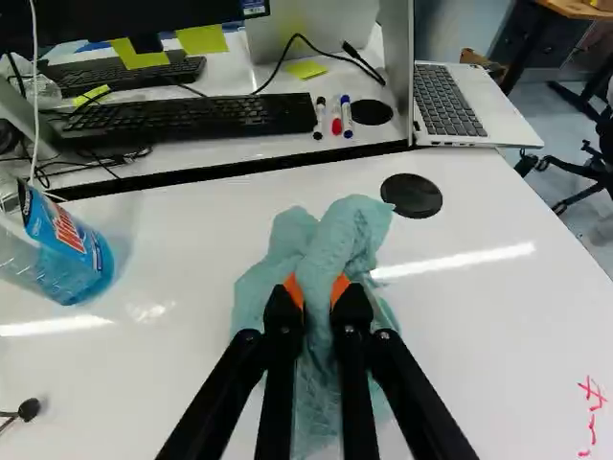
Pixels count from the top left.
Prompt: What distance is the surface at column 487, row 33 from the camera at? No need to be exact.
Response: 70 inches

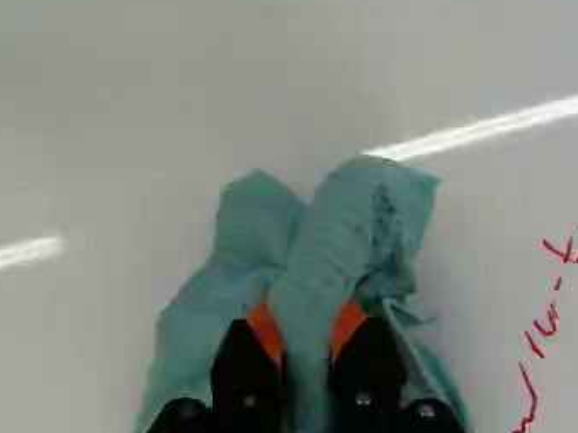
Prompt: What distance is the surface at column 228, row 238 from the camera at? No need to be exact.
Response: 8 inches

